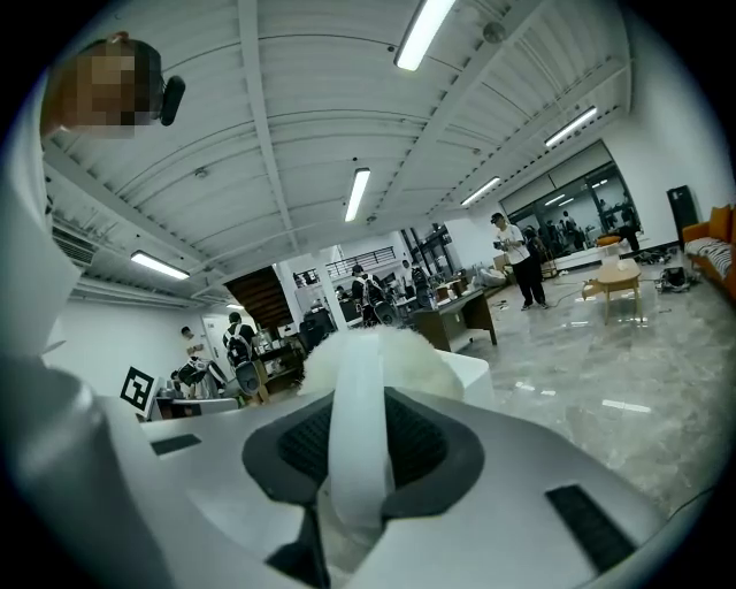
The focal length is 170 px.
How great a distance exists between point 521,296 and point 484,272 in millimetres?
1783

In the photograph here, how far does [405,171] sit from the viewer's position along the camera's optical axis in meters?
2.32

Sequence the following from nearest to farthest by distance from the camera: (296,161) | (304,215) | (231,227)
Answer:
(296,161)
(231,227)
(304,215)

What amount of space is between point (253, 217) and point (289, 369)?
283.0cm

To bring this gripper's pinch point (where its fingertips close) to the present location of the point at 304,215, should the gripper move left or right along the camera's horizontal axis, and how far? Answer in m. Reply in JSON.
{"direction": "left", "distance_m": 1.122}

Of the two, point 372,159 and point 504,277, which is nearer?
point 372,159

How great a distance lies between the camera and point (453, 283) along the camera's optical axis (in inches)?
69.62

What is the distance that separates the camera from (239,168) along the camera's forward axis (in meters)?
1.36

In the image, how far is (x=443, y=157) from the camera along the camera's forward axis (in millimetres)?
2305

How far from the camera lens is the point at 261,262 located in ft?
10.89

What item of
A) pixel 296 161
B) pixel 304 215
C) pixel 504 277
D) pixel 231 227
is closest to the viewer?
pixel 296 161

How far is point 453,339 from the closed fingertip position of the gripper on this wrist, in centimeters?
237.8

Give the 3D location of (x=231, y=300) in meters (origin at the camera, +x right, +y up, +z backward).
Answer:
(-4.054, 0.012, -4.394)

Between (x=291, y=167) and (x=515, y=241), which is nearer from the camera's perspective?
(x=291, y=167)

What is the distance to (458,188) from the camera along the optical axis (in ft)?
11.42

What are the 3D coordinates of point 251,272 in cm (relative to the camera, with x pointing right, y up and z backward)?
(-254.4, 63.3, -334.3)

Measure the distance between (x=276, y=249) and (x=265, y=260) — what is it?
13.69 inches

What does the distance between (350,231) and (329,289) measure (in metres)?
1.48

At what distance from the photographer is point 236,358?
224.4cm

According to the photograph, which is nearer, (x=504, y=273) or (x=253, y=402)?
(x=253, y=402)

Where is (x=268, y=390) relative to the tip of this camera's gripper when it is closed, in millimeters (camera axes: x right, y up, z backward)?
(-2057, -1792, -2976)

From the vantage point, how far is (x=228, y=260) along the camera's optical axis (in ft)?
9.73

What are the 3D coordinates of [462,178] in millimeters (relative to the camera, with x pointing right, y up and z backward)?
(2105, 2734, -3144)

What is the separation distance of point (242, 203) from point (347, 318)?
9.789ft

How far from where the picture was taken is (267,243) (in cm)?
310.5

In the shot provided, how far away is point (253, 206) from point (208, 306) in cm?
388.6

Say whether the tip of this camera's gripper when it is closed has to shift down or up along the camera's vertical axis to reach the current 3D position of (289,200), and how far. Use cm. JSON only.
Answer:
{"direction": "up", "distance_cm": 156.2}
